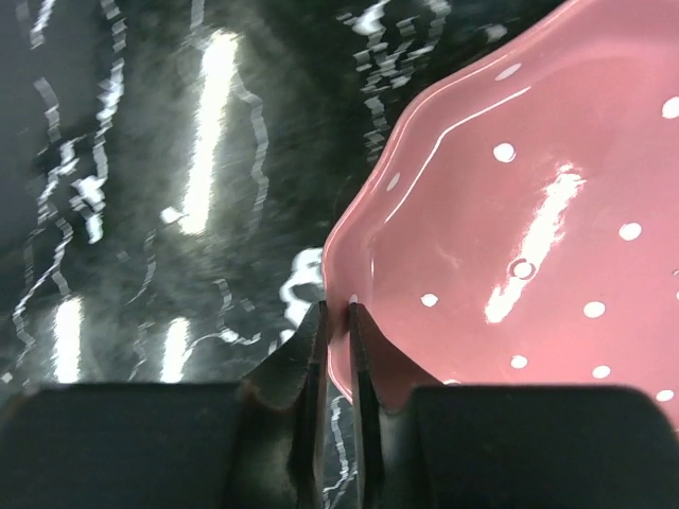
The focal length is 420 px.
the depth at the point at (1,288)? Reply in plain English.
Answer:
Its depth is about 7.0 in.
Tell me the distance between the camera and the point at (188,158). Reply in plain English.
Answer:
5.8 in from the camera.
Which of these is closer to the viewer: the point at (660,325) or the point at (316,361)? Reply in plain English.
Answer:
Pretty sure it's the point at (316,361).
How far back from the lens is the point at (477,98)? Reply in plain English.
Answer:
Around 5.1 in.
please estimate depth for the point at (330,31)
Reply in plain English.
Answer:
Roughly 4.9 in from the viewpoint.
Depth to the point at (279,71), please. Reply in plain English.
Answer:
That's 5.2 in.
